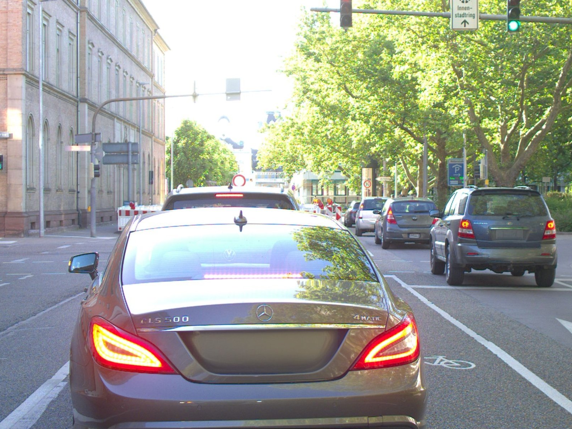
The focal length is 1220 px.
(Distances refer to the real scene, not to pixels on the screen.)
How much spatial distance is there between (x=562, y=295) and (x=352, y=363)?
48.3 feet

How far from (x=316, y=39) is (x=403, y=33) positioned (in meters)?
15.4

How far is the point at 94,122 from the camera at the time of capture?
5672 centimetres

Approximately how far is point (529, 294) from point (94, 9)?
40480mm

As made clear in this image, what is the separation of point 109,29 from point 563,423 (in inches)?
2163

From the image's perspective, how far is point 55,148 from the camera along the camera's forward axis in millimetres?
49723

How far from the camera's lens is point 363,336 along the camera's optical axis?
586cm

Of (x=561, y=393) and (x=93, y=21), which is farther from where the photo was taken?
(x=93, y=21)

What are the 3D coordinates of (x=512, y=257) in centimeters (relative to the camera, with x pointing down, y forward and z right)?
(71, 2029, 376)

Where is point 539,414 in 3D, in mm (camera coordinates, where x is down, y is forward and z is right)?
(1407, 8692, 1799)

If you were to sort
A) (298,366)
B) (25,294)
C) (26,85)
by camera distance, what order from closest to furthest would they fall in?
(298,366), (25,294), (26,85)

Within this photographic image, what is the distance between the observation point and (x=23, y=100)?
44266 mm

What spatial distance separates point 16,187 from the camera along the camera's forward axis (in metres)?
44.4

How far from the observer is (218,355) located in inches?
224

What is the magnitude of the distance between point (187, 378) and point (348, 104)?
219 feet

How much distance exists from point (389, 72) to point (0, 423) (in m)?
57.7

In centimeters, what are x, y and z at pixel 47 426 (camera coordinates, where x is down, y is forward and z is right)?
(142, 826, -161)

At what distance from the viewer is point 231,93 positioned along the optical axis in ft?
157

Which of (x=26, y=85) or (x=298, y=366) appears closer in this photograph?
(x=298, y=366)

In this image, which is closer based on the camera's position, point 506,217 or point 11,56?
point 506,217

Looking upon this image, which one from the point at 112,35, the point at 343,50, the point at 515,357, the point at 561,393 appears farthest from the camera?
the point at 343,50

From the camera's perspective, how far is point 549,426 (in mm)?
8198

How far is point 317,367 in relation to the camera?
572 cm
